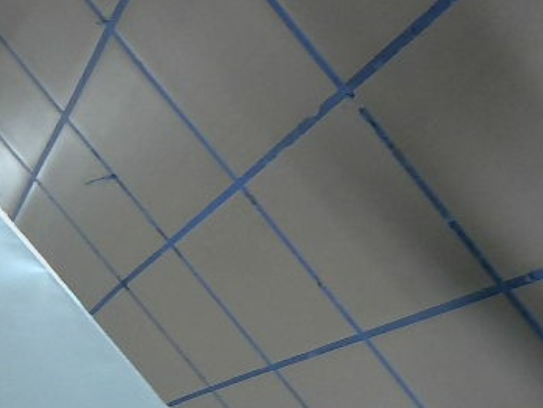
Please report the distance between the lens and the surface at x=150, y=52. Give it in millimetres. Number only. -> 850
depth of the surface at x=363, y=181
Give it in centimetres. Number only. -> 73.2
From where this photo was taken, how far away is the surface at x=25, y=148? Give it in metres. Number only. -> 1.227
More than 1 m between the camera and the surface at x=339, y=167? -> No
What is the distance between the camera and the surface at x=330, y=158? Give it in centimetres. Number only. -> 74.5
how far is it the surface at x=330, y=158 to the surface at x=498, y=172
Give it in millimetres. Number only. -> 188
